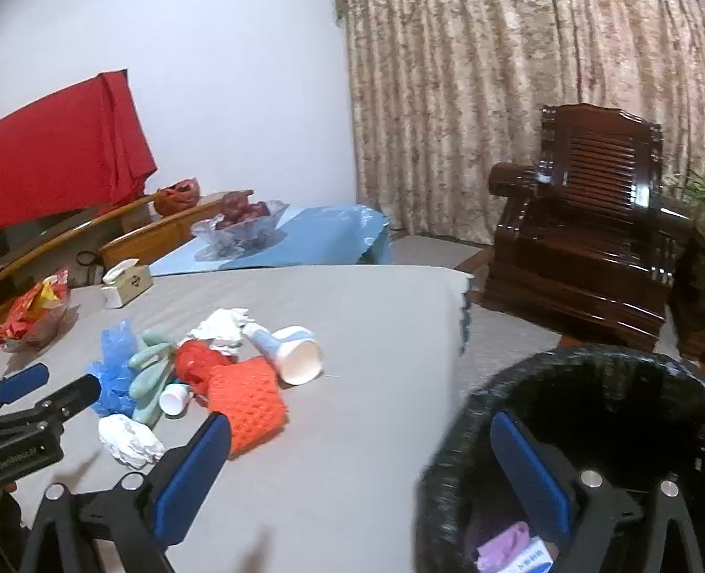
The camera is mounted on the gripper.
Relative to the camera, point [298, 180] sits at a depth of 2240 mm.
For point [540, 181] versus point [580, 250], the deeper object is point [540, 181].
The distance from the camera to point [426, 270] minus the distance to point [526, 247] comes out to -578 mm.
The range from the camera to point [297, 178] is 2237 mm.
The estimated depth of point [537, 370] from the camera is 247 mm.
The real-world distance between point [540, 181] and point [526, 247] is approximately 593 mm.
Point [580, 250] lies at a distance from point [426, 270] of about 835 mm.
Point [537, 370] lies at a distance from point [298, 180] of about 2238 mm.
